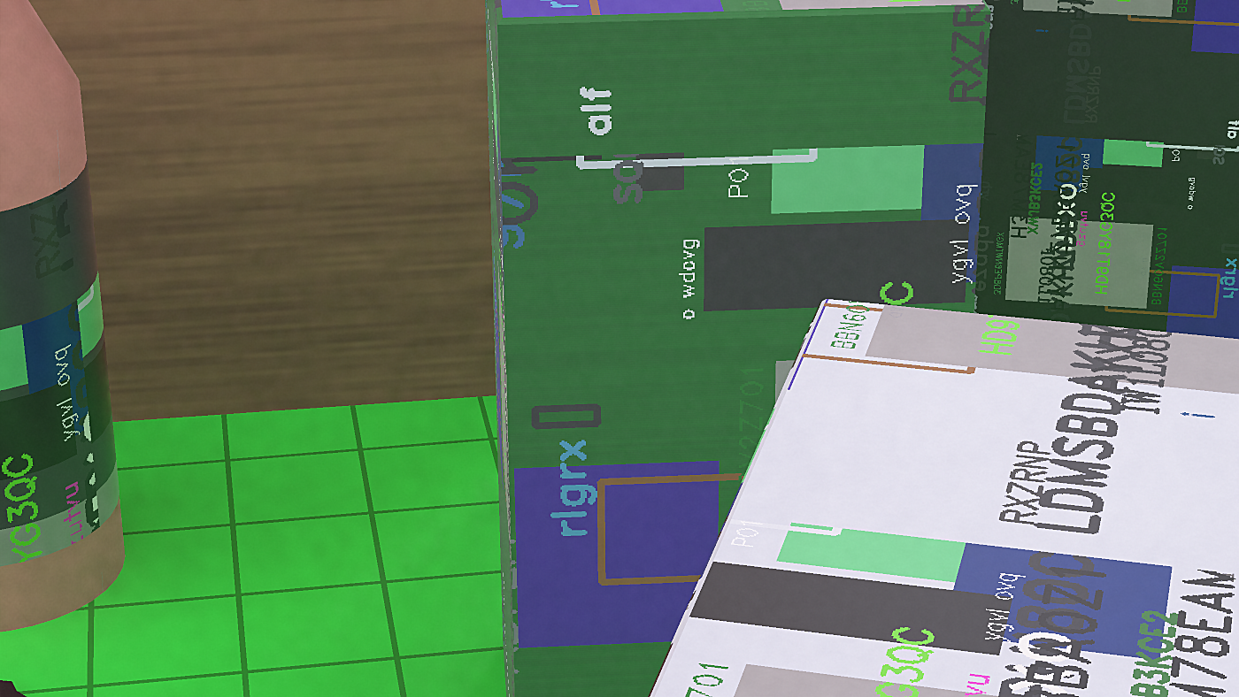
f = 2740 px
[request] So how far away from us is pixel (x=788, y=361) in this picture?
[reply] 41.6 cm from the camera.
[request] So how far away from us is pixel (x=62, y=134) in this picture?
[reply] 52.1 cm from the camera.
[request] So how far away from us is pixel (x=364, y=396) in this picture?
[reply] 63.8 cm from the camera.
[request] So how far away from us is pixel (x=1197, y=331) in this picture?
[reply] 59.4 cm from the camera.
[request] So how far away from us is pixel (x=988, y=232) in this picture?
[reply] 59.2 cm from the camera.
